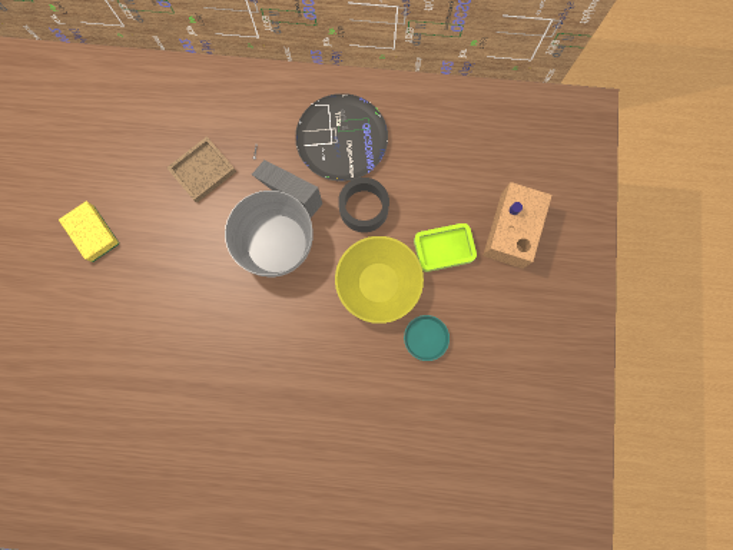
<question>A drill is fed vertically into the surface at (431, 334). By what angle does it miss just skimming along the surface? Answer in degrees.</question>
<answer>90°</answer>
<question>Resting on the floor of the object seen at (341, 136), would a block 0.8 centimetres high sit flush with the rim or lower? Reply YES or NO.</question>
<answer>YES</answer>
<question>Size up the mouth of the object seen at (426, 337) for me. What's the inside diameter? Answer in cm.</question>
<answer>8.5 centimetres</answer>
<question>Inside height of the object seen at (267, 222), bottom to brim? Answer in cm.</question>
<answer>9.1 centimetres</answer>
